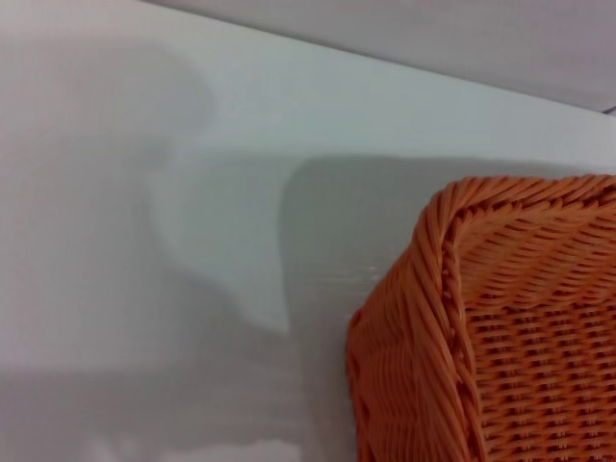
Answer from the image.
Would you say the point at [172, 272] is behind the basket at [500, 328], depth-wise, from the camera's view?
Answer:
No
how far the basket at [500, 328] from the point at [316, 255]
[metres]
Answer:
Roughly 0.097 m
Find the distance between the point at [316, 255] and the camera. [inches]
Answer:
Roughly 10.3 in
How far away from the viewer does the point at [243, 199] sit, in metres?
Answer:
Roughly 0.252 m
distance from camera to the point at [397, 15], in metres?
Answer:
Roughly 0.268 m
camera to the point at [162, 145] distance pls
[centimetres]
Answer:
Roughly 24.3 cm
